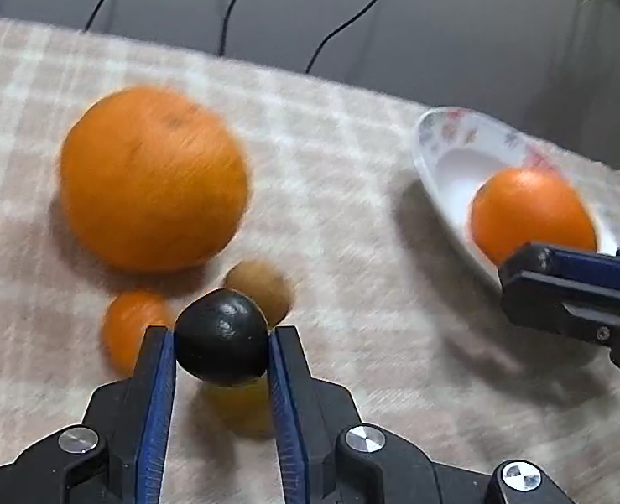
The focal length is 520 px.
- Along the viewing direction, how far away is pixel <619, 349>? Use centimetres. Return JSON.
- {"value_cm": 14.3}
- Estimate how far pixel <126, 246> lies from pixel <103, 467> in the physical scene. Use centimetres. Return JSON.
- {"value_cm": 10.0}
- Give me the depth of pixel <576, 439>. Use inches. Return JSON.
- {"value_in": 9.0}
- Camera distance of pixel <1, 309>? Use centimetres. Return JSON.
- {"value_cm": 15.1}
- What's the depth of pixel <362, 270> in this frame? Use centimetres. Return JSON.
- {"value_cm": 24.4}
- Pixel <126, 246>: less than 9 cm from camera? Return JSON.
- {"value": false}
